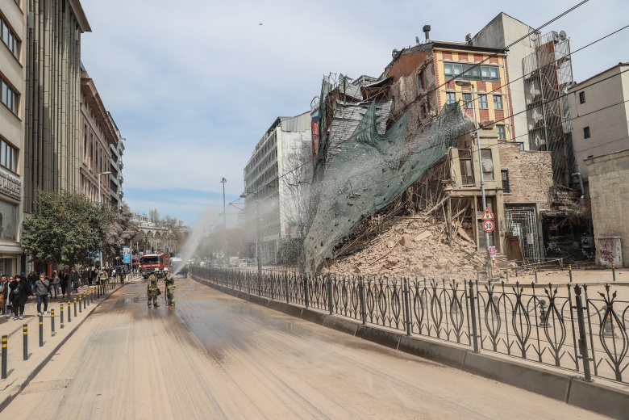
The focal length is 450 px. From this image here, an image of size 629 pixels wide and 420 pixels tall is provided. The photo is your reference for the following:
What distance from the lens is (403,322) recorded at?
31.3 feet

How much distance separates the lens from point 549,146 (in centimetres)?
4350

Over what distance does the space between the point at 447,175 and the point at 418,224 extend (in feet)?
13.8

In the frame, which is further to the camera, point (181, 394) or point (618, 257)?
point (618, 257)

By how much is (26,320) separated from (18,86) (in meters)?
14.5

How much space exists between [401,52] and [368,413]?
42.8 metres

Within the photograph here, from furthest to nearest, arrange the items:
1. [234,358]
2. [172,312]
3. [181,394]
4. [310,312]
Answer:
[172,312] → [310,312] → [234,358] → [181,394]

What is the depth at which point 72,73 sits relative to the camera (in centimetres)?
3969

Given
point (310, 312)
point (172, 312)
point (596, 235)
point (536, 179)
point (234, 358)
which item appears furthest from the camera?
point (536, 179)

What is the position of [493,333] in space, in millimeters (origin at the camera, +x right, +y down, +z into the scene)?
(2896, 1985, 7207)

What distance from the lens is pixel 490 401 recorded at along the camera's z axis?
5.73 meters

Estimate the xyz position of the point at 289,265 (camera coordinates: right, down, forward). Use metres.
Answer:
(-2.39, 5.36, 43.34)

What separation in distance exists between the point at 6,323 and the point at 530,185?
1427 inches

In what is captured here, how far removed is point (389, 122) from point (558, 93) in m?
16.8

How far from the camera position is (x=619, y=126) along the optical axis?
3662 centimetres

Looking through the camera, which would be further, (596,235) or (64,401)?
(596,235)

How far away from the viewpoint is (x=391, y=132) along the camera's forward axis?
32.9 meters

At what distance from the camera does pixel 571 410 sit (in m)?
5.29

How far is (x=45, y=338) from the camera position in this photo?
39.6 feet

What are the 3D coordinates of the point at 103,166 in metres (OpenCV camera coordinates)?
(-28.66, -5.86, 60.69)

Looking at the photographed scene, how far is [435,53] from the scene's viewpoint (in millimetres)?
38844

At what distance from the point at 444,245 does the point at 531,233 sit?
445 inches

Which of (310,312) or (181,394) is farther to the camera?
(310,312)
